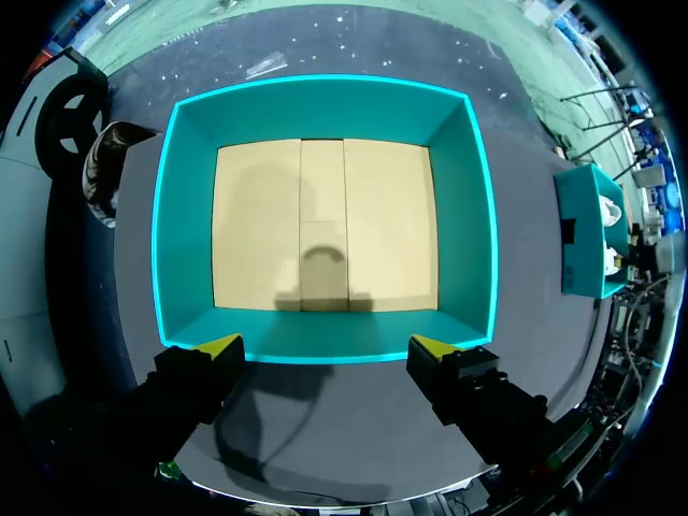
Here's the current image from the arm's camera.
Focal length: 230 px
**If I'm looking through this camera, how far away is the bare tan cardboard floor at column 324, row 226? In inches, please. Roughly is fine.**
About 13 inches from the camera.

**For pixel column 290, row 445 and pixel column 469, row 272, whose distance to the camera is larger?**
Pixel column 290, row 445 is deeper.

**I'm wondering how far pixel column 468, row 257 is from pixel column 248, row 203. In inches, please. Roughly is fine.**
Around 12 inches.

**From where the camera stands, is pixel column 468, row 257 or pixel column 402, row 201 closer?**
Pixel column 468, row 257 is closer.

